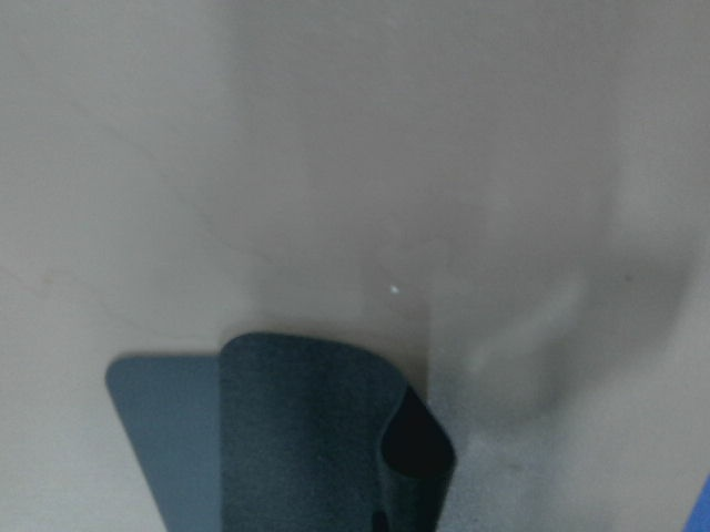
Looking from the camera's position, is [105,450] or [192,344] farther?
[105,450]

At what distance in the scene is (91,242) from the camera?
135 millimetres

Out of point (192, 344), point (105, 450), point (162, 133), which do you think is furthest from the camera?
point (105, 450)

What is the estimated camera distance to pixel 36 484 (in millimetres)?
188

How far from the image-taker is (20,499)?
19.3 cm

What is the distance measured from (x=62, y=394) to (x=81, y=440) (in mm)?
21

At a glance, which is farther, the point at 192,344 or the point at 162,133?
the point at 192,344

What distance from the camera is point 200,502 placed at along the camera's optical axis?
17.6cm

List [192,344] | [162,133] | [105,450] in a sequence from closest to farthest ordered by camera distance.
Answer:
[162,133], [192,344], [105,450]

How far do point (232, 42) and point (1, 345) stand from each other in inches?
4.67

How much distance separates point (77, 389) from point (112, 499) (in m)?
0.053

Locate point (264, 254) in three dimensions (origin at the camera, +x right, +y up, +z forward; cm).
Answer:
(-2.3, 0.2, 13.0)

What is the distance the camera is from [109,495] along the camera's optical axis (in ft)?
0.613

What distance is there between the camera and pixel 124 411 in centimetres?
16.4

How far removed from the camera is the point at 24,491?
191 millimetres

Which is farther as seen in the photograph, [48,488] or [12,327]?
[48,488]

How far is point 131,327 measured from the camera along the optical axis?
0.149 meters

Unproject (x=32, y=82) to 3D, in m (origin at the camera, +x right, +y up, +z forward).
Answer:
(-0.073, 0.041, 0.116)

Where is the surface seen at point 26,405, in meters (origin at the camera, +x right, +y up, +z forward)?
(-0.108, -0.046, 0.168)

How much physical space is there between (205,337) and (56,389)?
5.9 cm

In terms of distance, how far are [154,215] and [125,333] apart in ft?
0.137

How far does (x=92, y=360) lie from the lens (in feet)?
0.513

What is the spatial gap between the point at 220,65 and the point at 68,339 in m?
0.098
